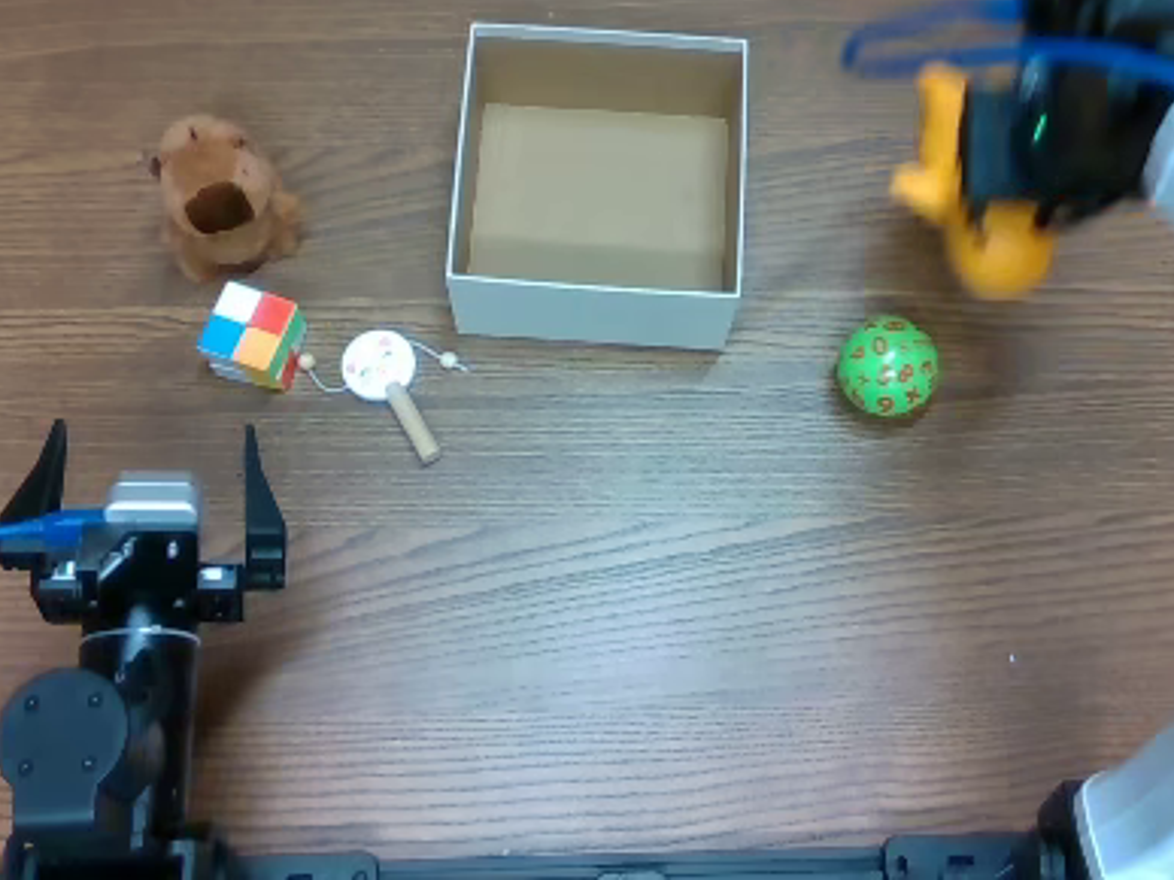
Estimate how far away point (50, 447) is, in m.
0.727
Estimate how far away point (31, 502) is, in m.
0.698
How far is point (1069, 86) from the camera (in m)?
0.699
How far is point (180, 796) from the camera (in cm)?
66.7
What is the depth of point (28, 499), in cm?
69.9
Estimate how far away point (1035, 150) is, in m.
0.720
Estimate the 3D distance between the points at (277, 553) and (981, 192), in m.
0.420
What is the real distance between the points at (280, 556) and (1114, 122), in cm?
45.8
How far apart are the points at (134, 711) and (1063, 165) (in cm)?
51.4
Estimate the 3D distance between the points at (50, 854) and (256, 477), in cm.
20.6
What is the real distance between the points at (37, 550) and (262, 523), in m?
0.109
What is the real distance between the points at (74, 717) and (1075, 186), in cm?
54.3
